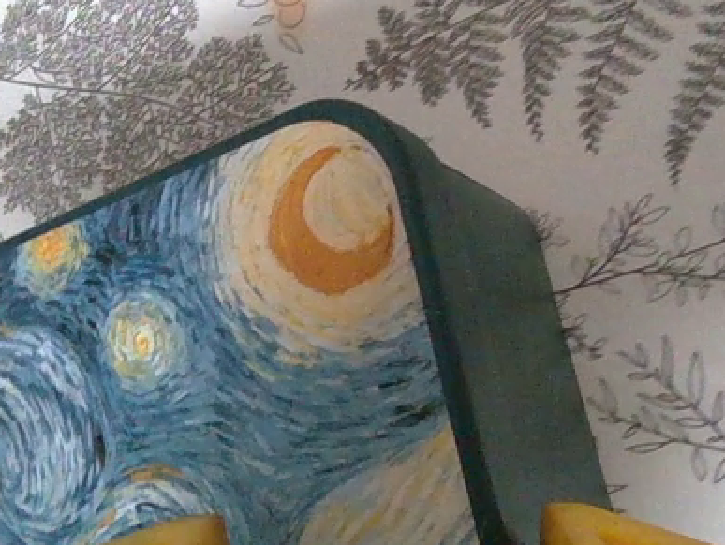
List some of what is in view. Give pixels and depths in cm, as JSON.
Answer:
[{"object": "blue painted tin box", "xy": [124, 384], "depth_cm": 11.4}]

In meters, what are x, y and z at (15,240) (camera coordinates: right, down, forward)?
(-0.061, -0.006, 0.128)

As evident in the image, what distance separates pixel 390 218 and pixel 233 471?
0.04 meters

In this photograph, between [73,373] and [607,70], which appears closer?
[73,373]

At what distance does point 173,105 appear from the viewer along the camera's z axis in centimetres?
21.5

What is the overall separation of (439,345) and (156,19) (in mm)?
171

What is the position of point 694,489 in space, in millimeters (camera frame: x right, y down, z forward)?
(66, 43, 144)

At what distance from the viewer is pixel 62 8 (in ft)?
0.79

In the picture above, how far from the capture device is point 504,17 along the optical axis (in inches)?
6.65

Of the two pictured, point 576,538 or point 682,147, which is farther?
point 682,147

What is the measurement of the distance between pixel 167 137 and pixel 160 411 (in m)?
0.12

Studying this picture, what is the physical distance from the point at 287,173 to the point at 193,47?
12.8 cm

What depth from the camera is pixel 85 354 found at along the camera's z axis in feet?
0.39

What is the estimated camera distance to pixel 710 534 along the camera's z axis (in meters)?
0.14

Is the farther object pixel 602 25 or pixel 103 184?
pixel 103 184

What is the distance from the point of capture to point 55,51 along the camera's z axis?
241 millimetres

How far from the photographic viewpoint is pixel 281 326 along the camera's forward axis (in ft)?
0.33

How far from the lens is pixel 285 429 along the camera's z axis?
10.0cm
